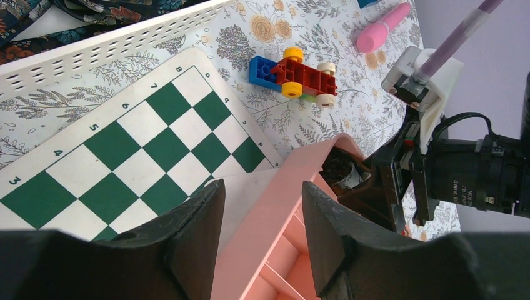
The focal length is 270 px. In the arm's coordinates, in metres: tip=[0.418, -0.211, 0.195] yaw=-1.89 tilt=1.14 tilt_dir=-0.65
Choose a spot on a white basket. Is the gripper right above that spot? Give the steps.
White basket: at (34, 76)
Going straight down, the gripper lands at: (171, 191)
Gap right in the image ≈ -0.122 m
Gap up in the image ≈ 0.087 m
Image right, in the arm's axes = (cos(yaw), sin(yaw)) = (cos(-1.89), sin(-1.89)) = (-0.314, -0.949)
Image up, in the arm's axes = (-sin(yaw), cos(yaw)) = (0.949, -0.314)
Move = gap right × image right + gap up × image up = -0.122 × (-0.314, -0.949) + 0.087 × (0.949, -0.314) = (0.121, 0.088) m
Goal = tip + move = (0.418, -0.211) + (0.121, 0.088) = (0.539, -0.123) m
Distance to move = √(0.121² + 0.088²) = 0.150 m
Lined up (within 0.02 m)? 0.150 ≥ 0.02, so no
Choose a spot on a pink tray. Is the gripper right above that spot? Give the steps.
Pink tray: at (265, 251)
Going straight down, the gripper lands at: (171, 191)
Gap right in the image ≈ 0.062 m
Gap up in the image ≈ -0.055 m
Image right, in the arm's axes = (cos(yaw), sin(yaw)) = (cos(-1.89), sin(-1.89)) = (-0.314, -0.949)
Image up, in the arm's axes = (-sin(yaw), cos(yaw)) = (0.949, -0.314)
Move = gap right × image right + gap up × image up = 0.062 × (-0.314, -0.949) + (-0.055) × (0.949, -0.314) = (-0.072, -0.042) m
Goal = tip + move = (0.418, -0.211) + (-0.072, -0.042) = (0.346, -0.253) m
Distance to move = √((-0.072)² + (-0.042)²) = 0.083 m
Lined up (within 0.02 m)? 0.083 ≥ 0.02, so no
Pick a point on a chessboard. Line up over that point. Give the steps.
Chessboard: at (174, 135)
Going straight down, the gripper lands at: (171, 191)
Gap right in the image ≈ -0.001 m
Gap up in the image ≈ 0.062 m
Image right, in the arm's axes = (cos(yaw), sin(yaw)) = (cos(-1.89), sin(-1.89)) = (-0.314, -0.949)
Image up, in the arm's axes = (-sin(yaw), cos(yaw)) = (0.949, -0.314)
Move = gap right × image right + gap up × image up = -0.001 × (-0.314, -0.949) + 0.062 × (0.949, -0.314) = (0.059, -0.019) m
Goal = tip + move = (0.418, -0.211) + (0.059, -0.019) = (0.477, -0.230) m
Distance to move = √(0.059² + (-0.019)²) = 0.062 m
Lined up before moving (within 0.02 m)? 0.062 ≥ 0.02, so no
